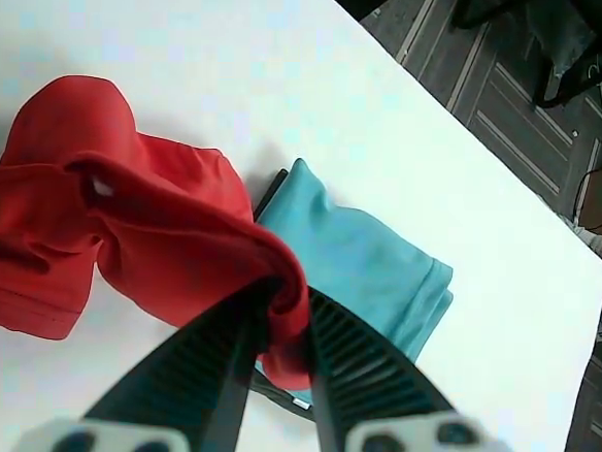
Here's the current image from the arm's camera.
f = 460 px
From the lens, the point at (512,122) is about 5.1 ft away.
In this image, the depth of the point at (482,223) is roughly 1.5 ft.
The distance between the lens and the point at (381,11) is 4.4 ft.
The photo places the point at (471,129) at a depth of 4.8 ft.
The distance between the lens and the point at (582,157) is 5.6 ft.
The point at (582,157) and the point at (482,223) sit about 5.1 ft from each other.
The point at (453,17) sits 4.9 ft from the camera.
